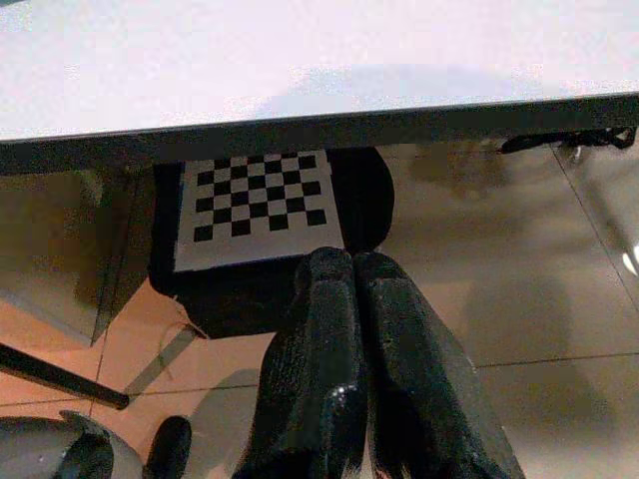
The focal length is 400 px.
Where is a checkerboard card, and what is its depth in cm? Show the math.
Location: (254, 209)
Edge pixels: (179, 217), (334, 202)
Apparent size = √((334 − 179)² + (217 − 202)²) = 156 px
Physical size ≈ 26.5 cm
Depth = focal length × physical size ÷ apparent size = 400 × 26.5 ÷ 156 = 67.9 cm
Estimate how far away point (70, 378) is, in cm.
61.1
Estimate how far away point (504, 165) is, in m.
0.99
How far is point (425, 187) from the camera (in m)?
0.97
